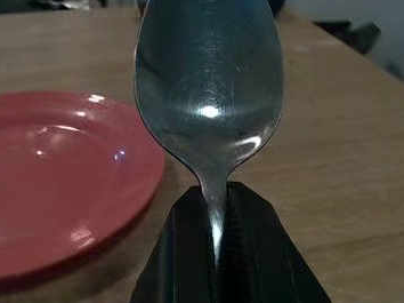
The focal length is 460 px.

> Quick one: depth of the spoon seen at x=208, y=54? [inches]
around 4.8 inches
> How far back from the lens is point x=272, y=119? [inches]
around 4.9 inches
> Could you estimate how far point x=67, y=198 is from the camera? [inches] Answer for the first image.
around 11.6 inches
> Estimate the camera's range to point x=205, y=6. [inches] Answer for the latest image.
around 4.9 inches
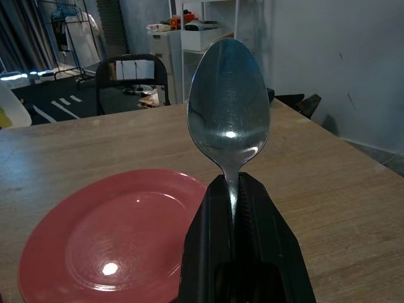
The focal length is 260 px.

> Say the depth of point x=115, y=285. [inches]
around 9.2 inches
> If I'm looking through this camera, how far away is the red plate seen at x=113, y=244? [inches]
around 11.0 inches
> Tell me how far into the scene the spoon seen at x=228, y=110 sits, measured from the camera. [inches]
around 4.8 inches
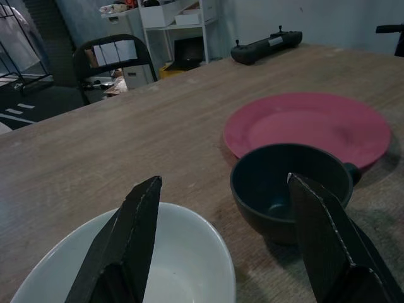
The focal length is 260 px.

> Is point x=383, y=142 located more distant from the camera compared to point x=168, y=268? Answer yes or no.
yes
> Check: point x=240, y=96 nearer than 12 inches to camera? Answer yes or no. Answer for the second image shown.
yes
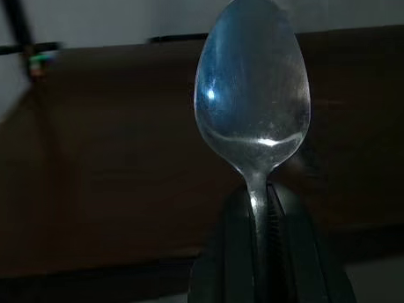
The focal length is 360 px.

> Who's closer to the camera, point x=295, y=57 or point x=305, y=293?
point x=305, y=293
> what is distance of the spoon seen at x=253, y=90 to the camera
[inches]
around 4.7 inches
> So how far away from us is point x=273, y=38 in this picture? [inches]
around 4.9 inches
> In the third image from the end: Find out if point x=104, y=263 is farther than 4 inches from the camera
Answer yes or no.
yes
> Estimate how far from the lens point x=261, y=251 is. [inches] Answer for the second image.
around 2.6 inches
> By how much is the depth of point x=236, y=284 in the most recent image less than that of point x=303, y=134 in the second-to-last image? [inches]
11.7 inches
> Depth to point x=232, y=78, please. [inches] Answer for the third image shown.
around 23.9 inches
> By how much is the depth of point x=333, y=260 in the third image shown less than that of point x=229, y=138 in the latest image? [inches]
1.9 inches
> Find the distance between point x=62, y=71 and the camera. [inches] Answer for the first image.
around 18.8 inches
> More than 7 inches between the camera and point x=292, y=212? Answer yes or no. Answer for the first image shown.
yes
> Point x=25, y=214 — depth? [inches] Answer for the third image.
around 12.8 inches
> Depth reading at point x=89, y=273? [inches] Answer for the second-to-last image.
around 2.4 inches
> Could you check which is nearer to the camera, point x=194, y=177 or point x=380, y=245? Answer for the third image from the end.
point x=380, y=245
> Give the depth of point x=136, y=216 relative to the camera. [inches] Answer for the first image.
around 11.0 inches
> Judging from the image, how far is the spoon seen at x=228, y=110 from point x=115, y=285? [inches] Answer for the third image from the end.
around 8.2 inches
